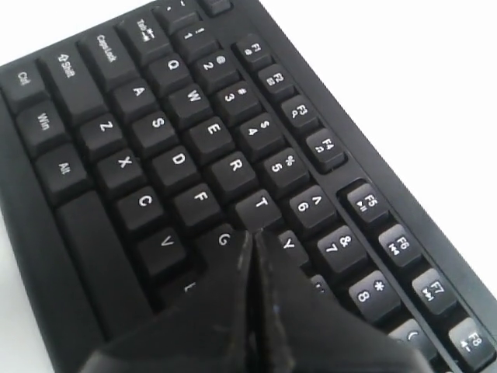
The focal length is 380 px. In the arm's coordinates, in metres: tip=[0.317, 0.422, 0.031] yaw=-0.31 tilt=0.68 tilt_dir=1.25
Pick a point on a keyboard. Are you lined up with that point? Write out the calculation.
Keyboard: at (154, 131)
Spot straight below the gripper: (250, 281)
Error right in the image ≈ -0.040 m
Error up in the image ≈ 0.059 m
Image right, in the arm's axes = (cos(yaw), sin(yaw)) = (cos(-0.31), sin(-0.31)) = (0.952, -0.305)
Image up, in the arm's axes = (-sin(yaw), cos(yaw)) = (0.305, 0.952)
Move = error right × image right + error up × image up = -0.040 × (0.952, -0.305) + 0.059 × (0.305, 0.952) = (-0.020, 0.068) m
Goal = tip + move = (0.317, 0.422) + (-0.020, 0.068) = (0.297, 0.490) m
Length of the move = √((-0.020)² + 0.068²) = 0.071 m
Lined up (within 0.02 m)? 0.071 ≥ 0.02, so no
